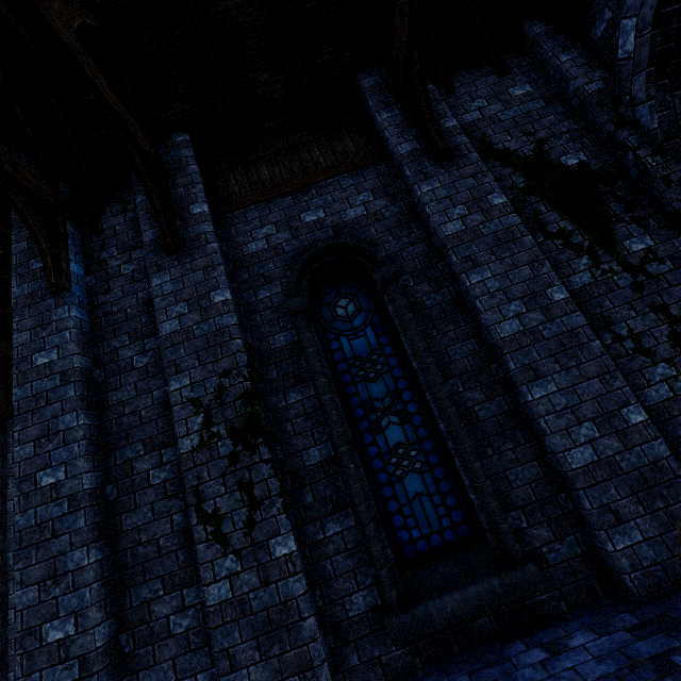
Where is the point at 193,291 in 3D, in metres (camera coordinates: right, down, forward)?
(-1.93, -0.65, 4.45)

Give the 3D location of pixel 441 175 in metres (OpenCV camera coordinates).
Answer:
(1.39, -2.29, 4.70)

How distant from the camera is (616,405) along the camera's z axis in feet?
11.7

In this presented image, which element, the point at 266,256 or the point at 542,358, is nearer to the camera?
the point at 542,358

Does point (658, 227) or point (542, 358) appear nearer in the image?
point (542, 358)

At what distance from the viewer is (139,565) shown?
147 inches

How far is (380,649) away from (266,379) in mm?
3004

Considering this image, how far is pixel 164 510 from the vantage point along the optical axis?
12.8 ft

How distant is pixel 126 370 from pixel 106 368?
28cm

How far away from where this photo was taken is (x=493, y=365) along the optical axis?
13.4 ft

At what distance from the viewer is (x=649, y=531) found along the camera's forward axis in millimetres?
3191

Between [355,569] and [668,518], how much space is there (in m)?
3.04

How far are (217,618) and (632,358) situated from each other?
5.27 m

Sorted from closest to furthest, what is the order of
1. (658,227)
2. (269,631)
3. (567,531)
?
1. (269,631)
2. (567,531)
3. (658,227)

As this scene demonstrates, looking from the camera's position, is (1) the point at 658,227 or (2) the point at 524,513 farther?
(1) the point at 658,227

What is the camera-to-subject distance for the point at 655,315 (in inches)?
162

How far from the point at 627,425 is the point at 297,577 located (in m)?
3.67

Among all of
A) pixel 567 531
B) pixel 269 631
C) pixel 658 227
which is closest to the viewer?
pixel 269 631

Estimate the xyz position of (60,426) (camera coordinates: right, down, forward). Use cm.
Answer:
(-331, 101, 402)

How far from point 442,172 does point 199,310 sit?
3.76 meters

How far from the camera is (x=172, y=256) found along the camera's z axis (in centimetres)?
466

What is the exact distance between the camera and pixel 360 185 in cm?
512

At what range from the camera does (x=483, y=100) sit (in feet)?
17.9
